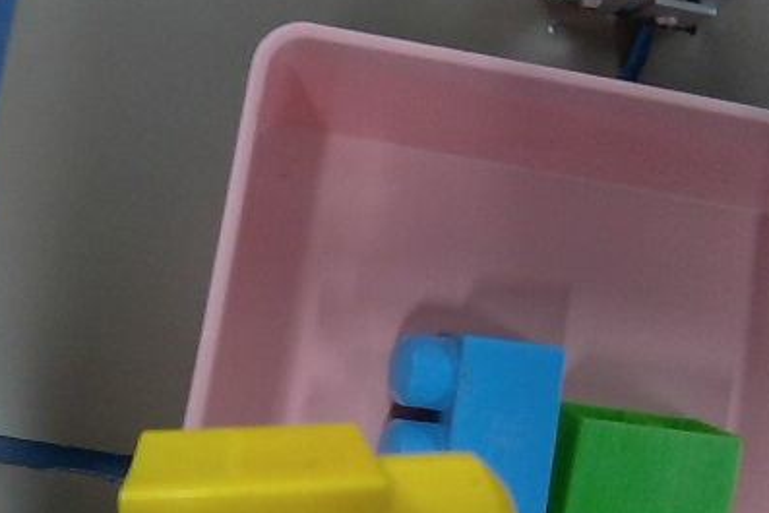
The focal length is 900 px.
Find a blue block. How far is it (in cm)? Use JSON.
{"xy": [494, 388], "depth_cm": 31.8}
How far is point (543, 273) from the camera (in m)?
0.356
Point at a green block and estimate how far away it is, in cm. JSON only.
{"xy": [645, 482], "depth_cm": 32.1}
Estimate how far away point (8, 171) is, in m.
0.340
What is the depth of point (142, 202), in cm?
34.4
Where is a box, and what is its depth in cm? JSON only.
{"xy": [675, 237], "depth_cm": 36.1}
